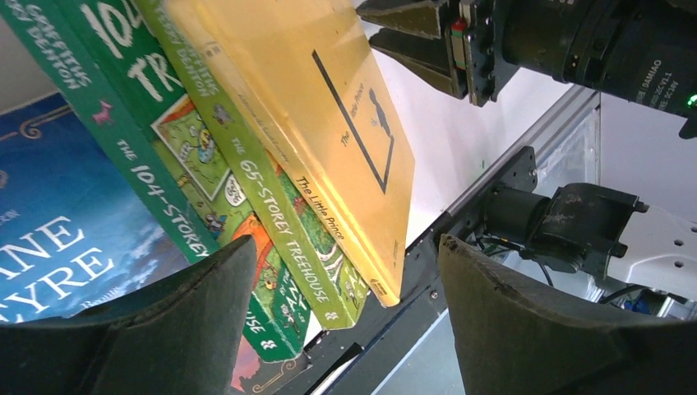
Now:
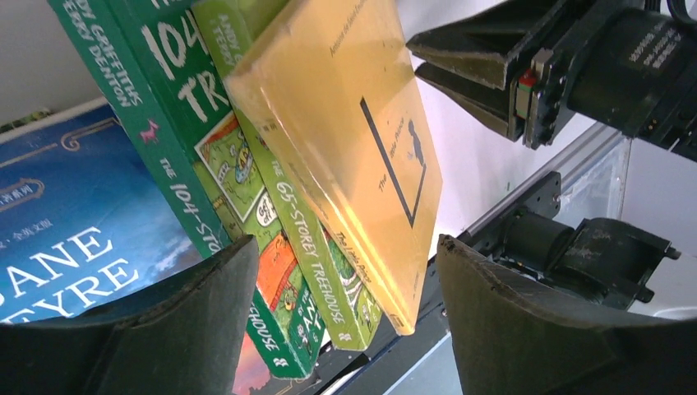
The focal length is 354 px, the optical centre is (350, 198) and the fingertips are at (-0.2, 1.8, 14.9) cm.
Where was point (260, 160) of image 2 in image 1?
[221, 142]
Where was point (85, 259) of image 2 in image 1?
[56, 249]
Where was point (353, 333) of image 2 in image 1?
[339, 310]
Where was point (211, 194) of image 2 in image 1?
[174, 172]
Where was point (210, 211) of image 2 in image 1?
[176, 190]
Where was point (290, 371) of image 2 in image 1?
[279, 353]
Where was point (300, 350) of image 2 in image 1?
[286, 329]
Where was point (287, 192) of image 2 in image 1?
[252, 171]
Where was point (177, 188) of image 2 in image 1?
[139, 170]
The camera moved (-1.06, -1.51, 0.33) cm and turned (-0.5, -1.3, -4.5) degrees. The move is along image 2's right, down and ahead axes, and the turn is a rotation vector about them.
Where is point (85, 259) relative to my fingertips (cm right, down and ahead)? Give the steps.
In image 1: (56, 249)
Lens distortion: small
Corrected for the turn = (56, 249) rotated by (0.5, 1.3, 4.5) degrees = (67, 222)
Parallax in y = 222 - 259 = -37 px
Pixels from centre = 222 - 198 = 24 px
Depth = (focal length * move down - pixels from centre * move ahead) / parallax = (354 * (-1.51) - 24 * 0.33) / (-37) = (-534.54 - 7.92) / (-37) = -542.46 / (-37) = 14.7 cm
Right of the camera: about -11.2 cm
Down from the camera: about 2.5 cm
From the fingertips = (right, down, depth) - fingertips = (-11.2, 2.5, 14.7) - (-0.2, 1.8, 14.9) = (-11.0, 0.7, -0.2) cm
Would closing now pinch that exact spot? no
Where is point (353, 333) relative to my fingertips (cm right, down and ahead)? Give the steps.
In image 1: (339, 310)
Lens distortion: small
Corrected for the turn = (339, 310) rotated by (0.5, 1.3, 4.5) degrees = (338, 306)
Parallax in y = 306 - 333 = -27 px
Pixels from centre = 306 - 198 = 108 px
Depth = (focal length * move down - pixels from centre * move ahead) / parallax = (354 * (-1.51) - 108 * 0.33) / (-27) = (-534.54 - 35.64) / (-27) = -570.18 / (-27) = 21.1 cm
Right of the camera = (x - centre x) * depth / focal length = (353 - 350) * 21.1 / 354 = 0.2 cm
Down from the camera = (y - centre y) * depth / focal length = (333 - 198) * 21.1 / 354 = 8.0 cm
From the fingertips = (right, down, depth) - fingertips = (0.2, 8.0, 21.1) - (-0.2, 1.8, 14.9) = (0.4, 6.2, 6.2) cm
Would closing now pinch that exact spot? no
